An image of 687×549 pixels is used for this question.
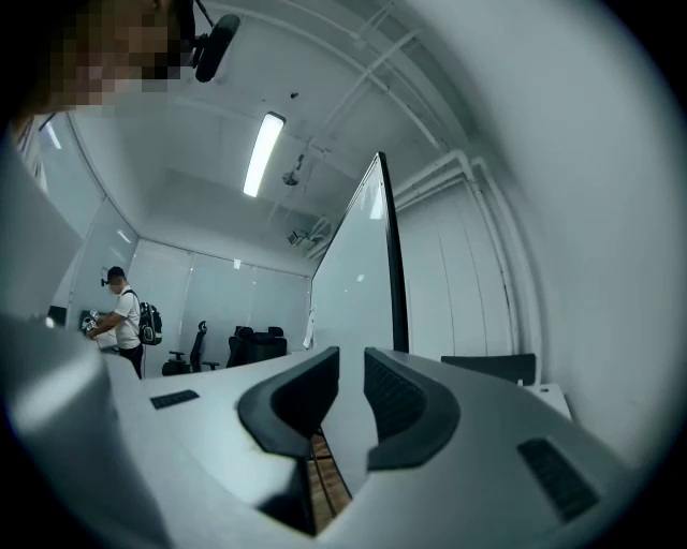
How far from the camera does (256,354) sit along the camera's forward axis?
6.994 feet

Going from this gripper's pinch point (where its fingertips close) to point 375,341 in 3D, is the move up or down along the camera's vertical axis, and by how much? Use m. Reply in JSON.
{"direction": "down", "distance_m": 0.080}

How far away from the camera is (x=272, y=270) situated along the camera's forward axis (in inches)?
114.29

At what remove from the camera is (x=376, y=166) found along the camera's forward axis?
344mm

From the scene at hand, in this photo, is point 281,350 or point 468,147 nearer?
point 468,147

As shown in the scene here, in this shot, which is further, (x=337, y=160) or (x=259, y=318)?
(x=259, y=318)

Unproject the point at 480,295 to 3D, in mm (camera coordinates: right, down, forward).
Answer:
(1167, 224, 1153)

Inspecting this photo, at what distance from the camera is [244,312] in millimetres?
2454

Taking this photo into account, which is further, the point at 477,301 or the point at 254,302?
the point at 254,302

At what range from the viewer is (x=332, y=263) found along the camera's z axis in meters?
0.678

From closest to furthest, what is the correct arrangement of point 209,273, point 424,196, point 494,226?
point 494,226 → point 424,196 → point 209,273

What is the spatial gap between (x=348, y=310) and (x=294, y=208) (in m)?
2.799

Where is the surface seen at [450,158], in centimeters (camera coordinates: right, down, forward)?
(98.6, -104.6, 118.4)

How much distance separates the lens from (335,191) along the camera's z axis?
250.9 centimetres

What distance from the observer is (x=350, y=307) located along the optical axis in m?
0.428

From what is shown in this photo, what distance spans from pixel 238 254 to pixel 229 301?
0.842m

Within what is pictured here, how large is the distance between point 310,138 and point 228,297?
2688mm

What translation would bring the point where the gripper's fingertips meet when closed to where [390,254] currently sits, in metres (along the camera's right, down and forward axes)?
(0.083, -0.078, 0.161)

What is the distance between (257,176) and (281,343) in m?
2.575

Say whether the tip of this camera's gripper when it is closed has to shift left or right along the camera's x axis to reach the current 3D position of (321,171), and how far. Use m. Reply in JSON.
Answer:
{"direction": "left", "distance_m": 0.339}

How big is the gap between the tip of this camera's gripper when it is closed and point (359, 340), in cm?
26.9

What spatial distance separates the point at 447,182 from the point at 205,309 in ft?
12.180

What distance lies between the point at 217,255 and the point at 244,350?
63.61 inches

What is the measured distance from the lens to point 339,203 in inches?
107.72

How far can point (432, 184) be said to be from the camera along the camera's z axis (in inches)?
57.39

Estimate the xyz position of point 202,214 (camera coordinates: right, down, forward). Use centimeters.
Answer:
(-254.0, -97.2, 225.3)

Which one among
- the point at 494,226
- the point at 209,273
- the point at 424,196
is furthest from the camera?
the point at 209,273
